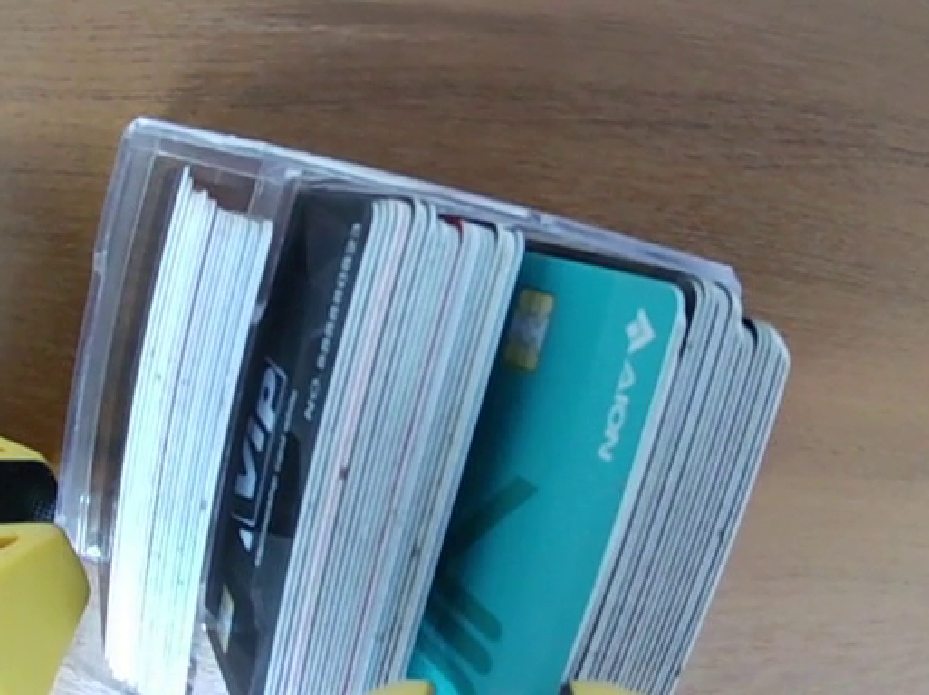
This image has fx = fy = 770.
Break down the path from the hand to the teal card seen at 574,473 into its three gripper-frame parts. Roughly is fine. -> Right: 0.00 meters, then up: 0.02 meters, then forward: 0.02 meters
How much more must the gripper move forward for its fingers to be level with the credit cards seen at 359,435? Roughly is fine. -> 0.02 meters
Figure out whether the credit cards seen at 359,435 lies left or right of the hand. -> Left
